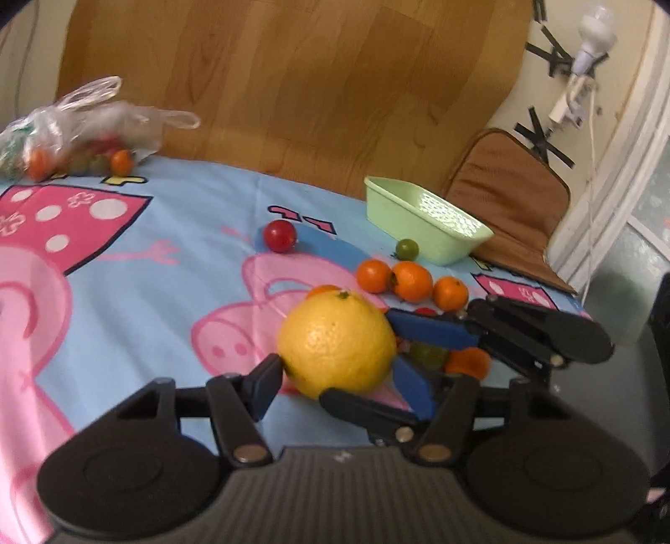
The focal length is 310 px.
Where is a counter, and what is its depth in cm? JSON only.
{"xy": [176, 301], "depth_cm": 18.5}
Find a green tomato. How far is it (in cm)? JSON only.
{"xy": [407, 248], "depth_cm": 34.4}
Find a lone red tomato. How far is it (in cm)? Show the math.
Pixel: (279, 236)
Edges: (261, 236), (297, 236)
Size in the image = 297 - 261 = 36 px
Actual size ≈ 3.1 cm
Depth = focal length * actual size / size in the image = 310 * 3.1 / 36 = 26.7 cm
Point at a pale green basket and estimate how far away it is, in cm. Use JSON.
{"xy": [389, 209], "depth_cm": 38.9}
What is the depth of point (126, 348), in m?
0.143
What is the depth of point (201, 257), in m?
0.228
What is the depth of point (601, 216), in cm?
59.5
